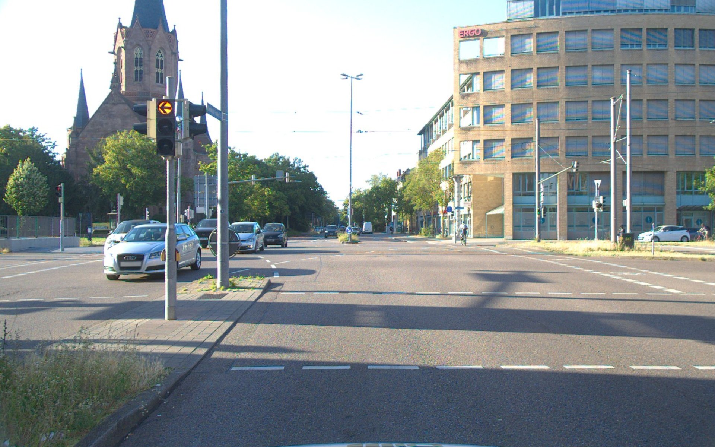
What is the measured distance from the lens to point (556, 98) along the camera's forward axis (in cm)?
6302

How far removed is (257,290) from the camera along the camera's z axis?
1266 cm

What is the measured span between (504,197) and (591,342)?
58165mm

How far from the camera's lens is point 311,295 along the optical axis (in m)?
12.0

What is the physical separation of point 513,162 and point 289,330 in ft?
193

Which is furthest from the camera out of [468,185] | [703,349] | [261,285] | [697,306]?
[468,185]

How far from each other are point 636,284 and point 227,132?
9.96m

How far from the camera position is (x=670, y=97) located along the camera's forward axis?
204ft

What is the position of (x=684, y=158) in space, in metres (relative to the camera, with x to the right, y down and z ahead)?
(33.23, -6.08, 62.18)

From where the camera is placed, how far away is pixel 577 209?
68.0 m

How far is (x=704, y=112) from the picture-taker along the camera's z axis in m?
62.6

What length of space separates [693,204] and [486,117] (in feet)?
76.1

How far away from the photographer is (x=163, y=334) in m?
7.98

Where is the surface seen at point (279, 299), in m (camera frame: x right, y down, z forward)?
(-1.61, 1.45, 11.49)

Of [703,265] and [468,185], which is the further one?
[468,185]

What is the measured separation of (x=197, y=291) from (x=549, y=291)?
7421 mm

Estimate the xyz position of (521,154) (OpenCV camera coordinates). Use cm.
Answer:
(1685, -662, 6410)

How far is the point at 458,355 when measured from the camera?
6.87 meters

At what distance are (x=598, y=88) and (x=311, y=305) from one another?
59.5m

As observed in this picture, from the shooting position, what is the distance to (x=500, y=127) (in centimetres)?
6454

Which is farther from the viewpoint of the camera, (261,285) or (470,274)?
(470,274)

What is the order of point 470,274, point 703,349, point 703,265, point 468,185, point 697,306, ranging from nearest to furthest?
point 703,349 → point 697,306 → point 470,274 → point 703,265 → point 468,185
